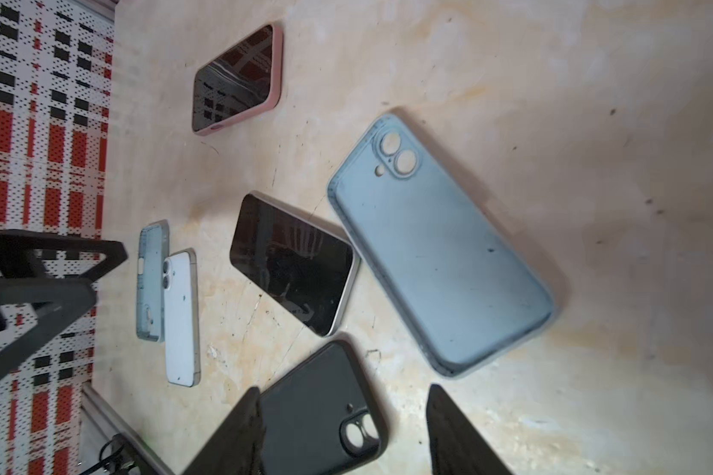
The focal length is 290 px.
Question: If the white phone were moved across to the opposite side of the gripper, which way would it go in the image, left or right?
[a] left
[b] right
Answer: b

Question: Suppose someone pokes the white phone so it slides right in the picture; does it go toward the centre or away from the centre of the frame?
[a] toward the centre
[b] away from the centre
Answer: a

